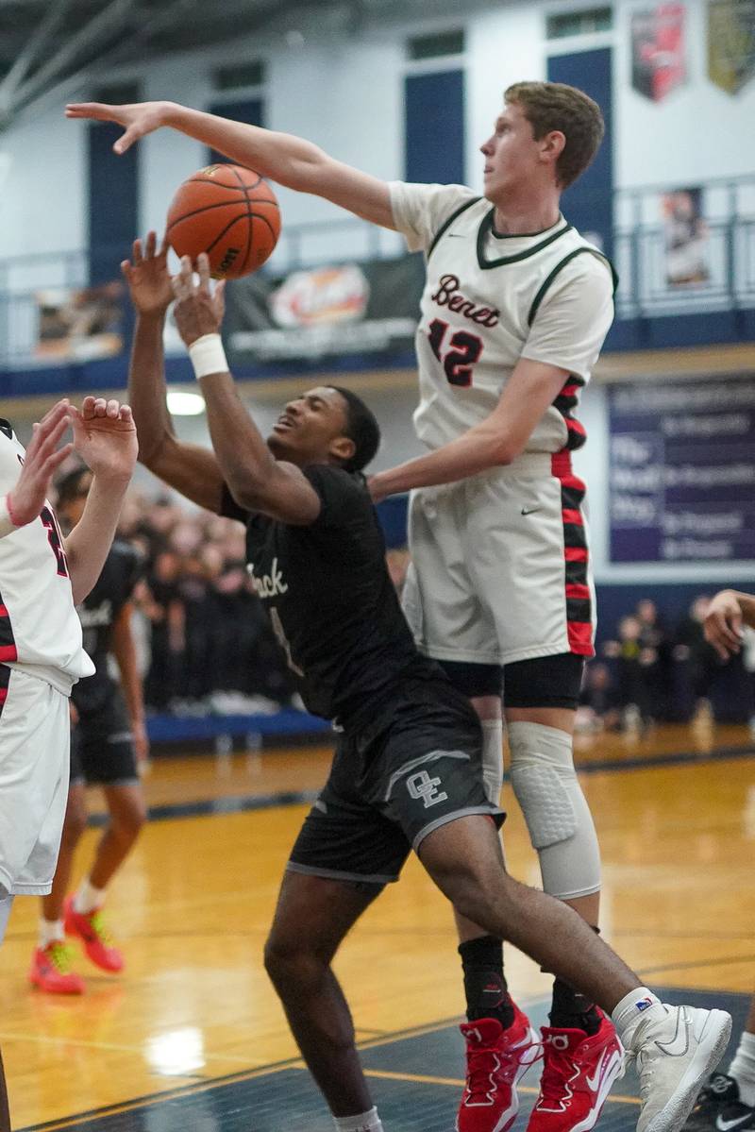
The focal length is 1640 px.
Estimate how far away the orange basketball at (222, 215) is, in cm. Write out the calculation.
Endpoints: (166, 222), (281, 222)
Real size ≈ 27.8 cm
Size in pixels = 281 − 166 = 115 px
Distance from the camera = focal length × real size ÷ size in pixels = 1640 × 27.8 ÷ 115 = 396.5 cm
